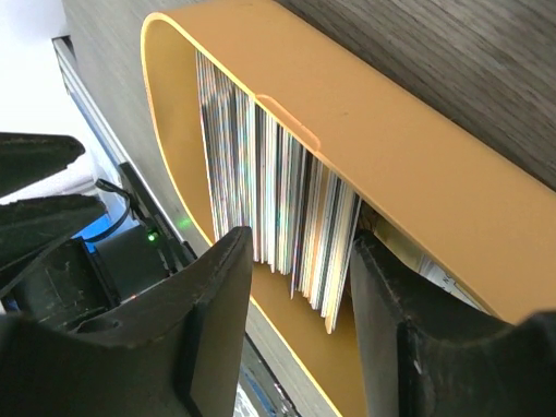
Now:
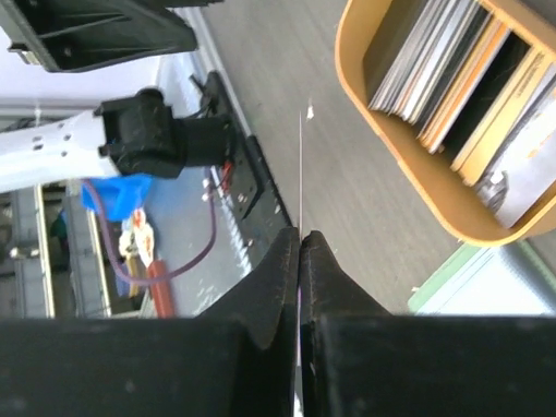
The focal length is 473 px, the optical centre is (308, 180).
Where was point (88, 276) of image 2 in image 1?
hidden
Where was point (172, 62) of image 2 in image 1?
[89, 143]
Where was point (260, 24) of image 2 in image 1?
[139, 115]
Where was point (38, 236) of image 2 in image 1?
hidden
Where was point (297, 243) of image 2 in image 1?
on the gripper
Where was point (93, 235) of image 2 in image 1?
hidden
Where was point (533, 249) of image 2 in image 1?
out of view
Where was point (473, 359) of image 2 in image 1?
on the gripper
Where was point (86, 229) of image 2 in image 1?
hidden
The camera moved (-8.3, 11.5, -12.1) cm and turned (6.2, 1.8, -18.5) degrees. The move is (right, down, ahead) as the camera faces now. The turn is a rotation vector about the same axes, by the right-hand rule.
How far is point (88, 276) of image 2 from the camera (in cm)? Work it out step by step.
In image 1: hidden, so can't triangulate
Estimated depth ≈ 372.1 cm
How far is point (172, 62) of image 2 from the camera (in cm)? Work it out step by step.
In image 1: (89, 143)
Lens distortion: small
Without the rotation = (89, 143) rotated by (-6.2, -1.8, 18.5) degrees = (88, 123)
Disparity in x = 88 - 172 = -84 px
Pixels from centre = 88 - 308 = -220 px
Depth = (focal length · move right - pixels from centre · move ahead) / disparity = (473 · (-8.3) - (-220) · (-12.1)) / (-84) = (-3925.9 - 2662) / (-84) = -6587.9 / (-84) = 78.4 cm
